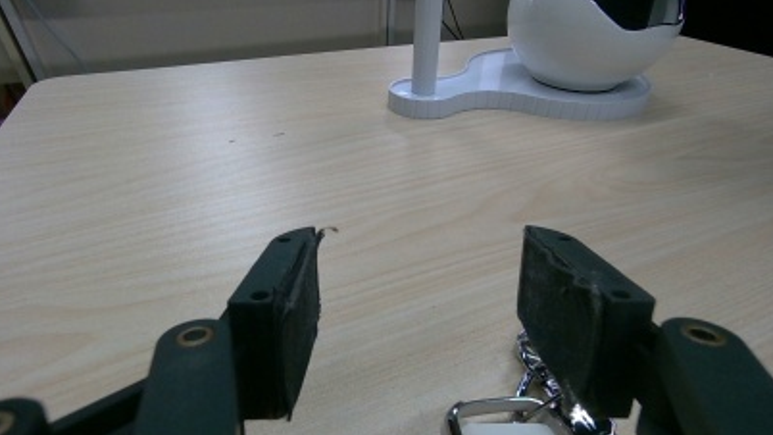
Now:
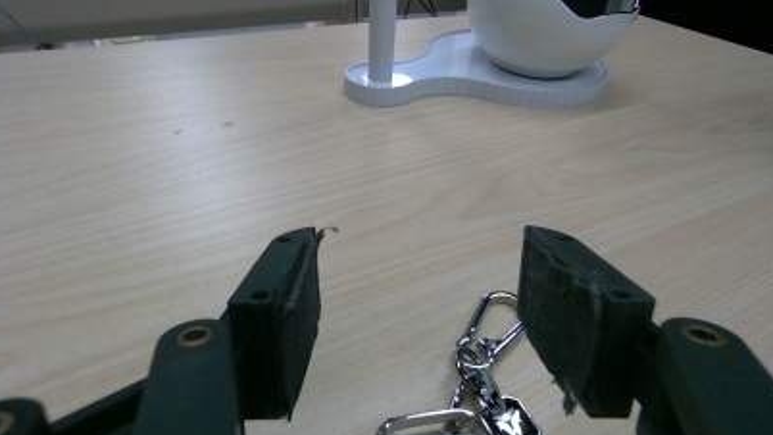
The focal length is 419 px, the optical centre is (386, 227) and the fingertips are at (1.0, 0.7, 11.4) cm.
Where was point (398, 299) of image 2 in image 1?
[454, 295]
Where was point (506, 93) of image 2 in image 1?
[548, 106]
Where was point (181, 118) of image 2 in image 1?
[235, 129]
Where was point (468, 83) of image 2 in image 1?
[509, 97]
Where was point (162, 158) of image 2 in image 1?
[218, 164]
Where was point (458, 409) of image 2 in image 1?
[526, 397]
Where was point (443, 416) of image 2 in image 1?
[512, 404]
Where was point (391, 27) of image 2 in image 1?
[436, 42]
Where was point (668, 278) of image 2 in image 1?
[732, 282]
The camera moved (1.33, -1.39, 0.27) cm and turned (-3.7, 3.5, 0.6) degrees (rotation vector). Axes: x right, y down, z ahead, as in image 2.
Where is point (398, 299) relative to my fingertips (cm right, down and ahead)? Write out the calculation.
Same point in image 1: (454, 295)
Lens distortion: small
With the camera's turn undone = (454, 295) rotated by (3.7, -3.5, -0.6) degrees = (428, 266)
Disparity in y = 266 − 299 = -33 px
Pixels from centre = 266 − 227 = 39 px
Depth = (focal length × move down − pixels from centre × move ahead) ÷ disparity = (419 × (-1.39) − 39 × 0.27) ÷ (-33) = (-582.41 − 10.53) ÷ (-33) = -592.94 ÷ (-33) = 18.0 cm
Right of the camera = (x − centre x) × depth ÷ focal length = (398 − 386) × 18.0 ÷ 419 = 0.5 cm
Down from the camera = (y − centre y) × depth ÷ focal length = (299 − 227) × 18.0 ÷ 419 = 3.1 cm
From the fingertips = (right, down, depth) − fingertips = (0.5, 3.1, 18.0) − (1.0, 0.7, 11.4) = (-0.5, 2.4, 6.6) cm
Would the fingertips close on that exact spot? no
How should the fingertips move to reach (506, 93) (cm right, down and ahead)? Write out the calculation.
Same point in image 1: (548, 106)
Lens distortion: small
With the camera's turn undone = (548, 106) rotated by (3.7, -3.5, -0.6) degrees = (521, 77)
Disparity in y = 77 − 93 = -16 px
Pixels from centre = 77 − 227 = -150 px
Depth = (focal length × move down − pixels from centre × move ahead) ÷ disparity = (419 × (-1.39) − (-150) × 0.27) ÷ (-16) = (-582.41 − (-40.5)) ÷ (-16) = -541.91 ÷ (-16) = 33.9 cm
Right of the camera = (x − centre x) × depth ÷ focal length = (506 − 386) × 33.9 ÷ 419 = 9.7 cm
Down from the camera = (y − centre y) × depth ÷ focal length = (93 − 227) × 33.9 ÷ 419 = -10.8 cm
From the fingertips = (right, down, depth) − fingertips = (9.7, -10.8, 33.9) − (1.0, 0.7, 11.4) = (8.7, -11.5, 22.5) cm
Would the fingertips close on that exact spot? no
